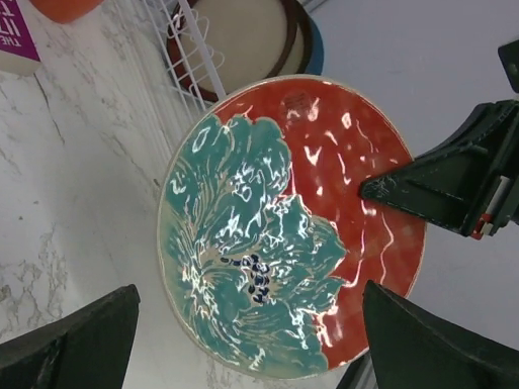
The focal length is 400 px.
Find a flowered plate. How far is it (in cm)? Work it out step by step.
Position in the image: (272, 245)
Edges: (258, 83), (319, 372)
Apparent size = sqrt((319 - 258)^2 + (372 - 83)^2) = 295 px
True size ≈ 20.8 cm
Distance from the camera = focal length * true size / apparent size = 400 * 20.8 / 295 = 28.2 cm
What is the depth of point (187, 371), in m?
0.41
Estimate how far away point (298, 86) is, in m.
0.27
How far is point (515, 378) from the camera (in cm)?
6.3
